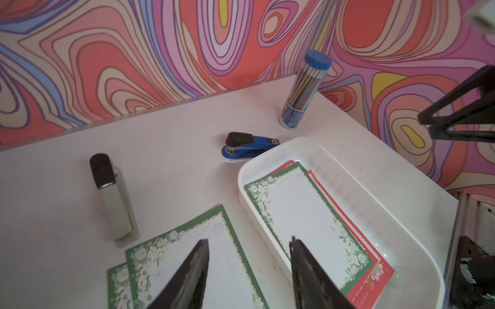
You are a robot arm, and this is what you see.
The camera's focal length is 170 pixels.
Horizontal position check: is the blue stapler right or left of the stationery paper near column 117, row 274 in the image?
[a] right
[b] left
[a] right
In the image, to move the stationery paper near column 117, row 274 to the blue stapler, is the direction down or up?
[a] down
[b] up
[b] up
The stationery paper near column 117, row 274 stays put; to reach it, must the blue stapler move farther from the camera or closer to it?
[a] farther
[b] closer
[b] closer
